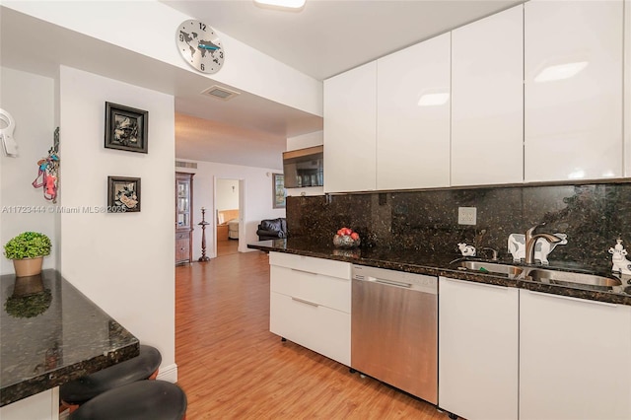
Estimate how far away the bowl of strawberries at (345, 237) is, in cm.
254.5
